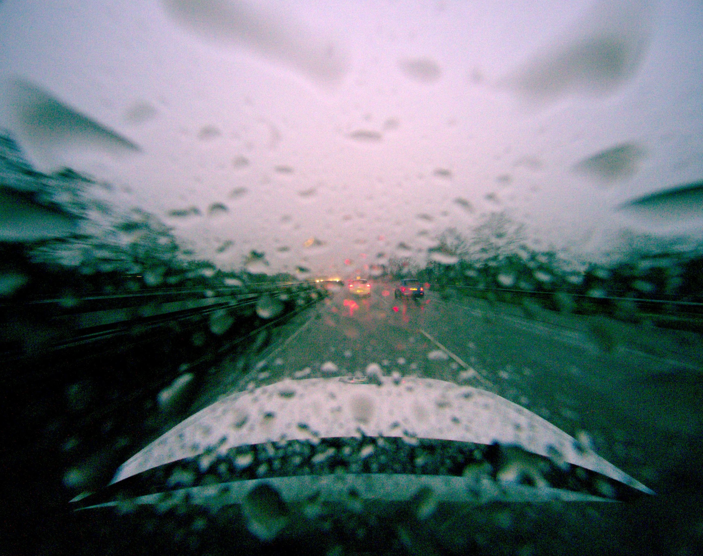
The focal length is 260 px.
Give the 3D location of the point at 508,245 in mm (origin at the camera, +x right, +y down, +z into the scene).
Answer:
(14333, -2900, 24857)

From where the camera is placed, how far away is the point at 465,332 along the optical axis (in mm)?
7213

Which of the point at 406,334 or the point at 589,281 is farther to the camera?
the point at 589,281

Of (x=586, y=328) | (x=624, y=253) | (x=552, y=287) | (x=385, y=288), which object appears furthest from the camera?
(x=552, y=287)

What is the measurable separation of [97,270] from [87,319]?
23188 mm

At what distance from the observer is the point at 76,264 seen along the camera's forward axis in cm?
1910

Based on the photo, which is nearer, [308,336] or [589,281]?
[308,336]

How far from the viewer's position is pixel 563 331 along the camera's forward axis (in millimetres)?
7463

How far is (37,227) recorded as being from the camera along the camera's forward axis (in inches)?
645

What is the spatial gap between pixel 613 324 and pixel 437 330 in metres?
5.87

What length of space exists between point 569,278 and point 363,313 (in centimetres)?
3079

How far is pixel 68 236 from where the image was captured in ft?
61.1

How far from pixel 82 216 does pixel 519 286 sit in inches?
1880

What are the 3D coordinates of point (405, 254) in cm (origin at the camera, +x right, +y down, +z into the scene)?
(316, -138, 1712)

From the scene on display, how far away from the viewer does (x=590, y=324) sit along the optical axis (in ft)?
27.6

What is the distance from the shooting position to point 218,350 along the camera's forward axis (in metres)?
5.47

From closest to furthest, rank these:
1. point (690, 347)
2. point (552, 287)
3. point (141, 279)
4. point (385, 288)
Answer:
point (690, 347), point (385, 288), point (141, 279), point (552, 287)

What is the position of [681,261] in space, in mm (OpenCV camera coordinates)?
(29578, -1333, 23890)

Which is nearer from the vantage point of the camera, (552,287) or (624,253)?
(624,253)

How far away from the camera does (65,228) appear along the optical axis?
60.9ft

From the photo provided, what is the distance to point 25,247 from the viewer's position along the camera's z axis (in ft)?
53.3

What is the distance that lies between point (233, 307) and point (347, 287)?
11.8 meters

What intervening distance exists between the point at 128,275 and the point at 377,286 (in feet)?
84.7
